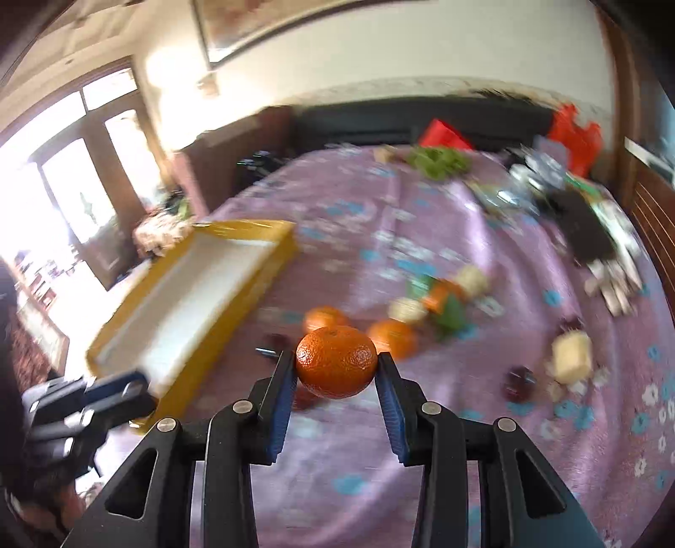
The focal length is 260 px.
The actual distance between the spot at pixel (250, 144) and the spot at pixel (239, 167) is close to 20 cm.
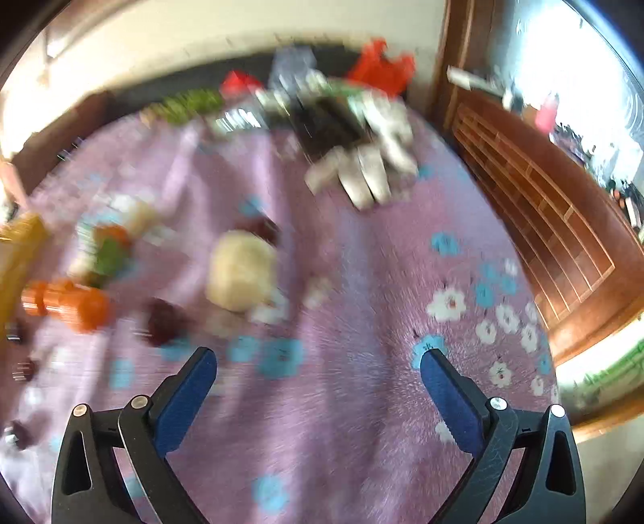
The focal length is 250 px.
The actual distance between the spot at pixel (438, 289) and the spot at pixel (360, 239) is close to 7 cm.
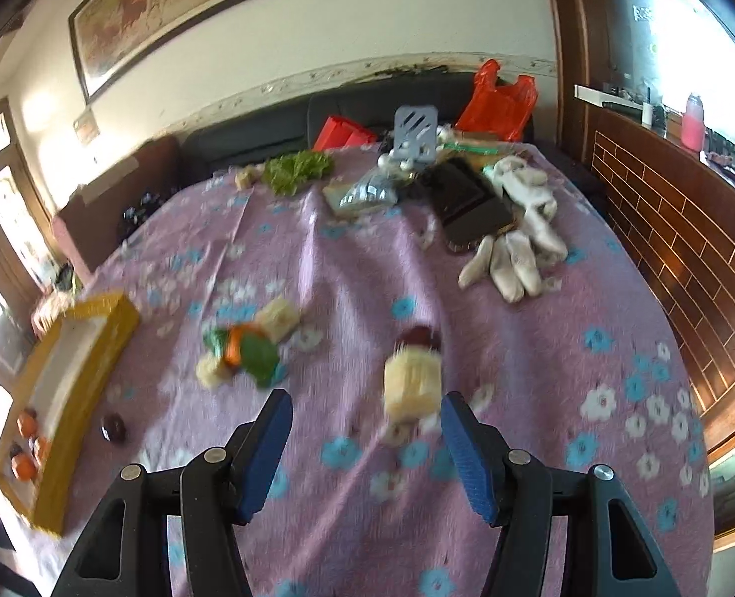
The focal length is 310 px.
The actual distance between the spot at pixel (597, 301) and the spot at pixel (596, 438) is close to 12 cm.
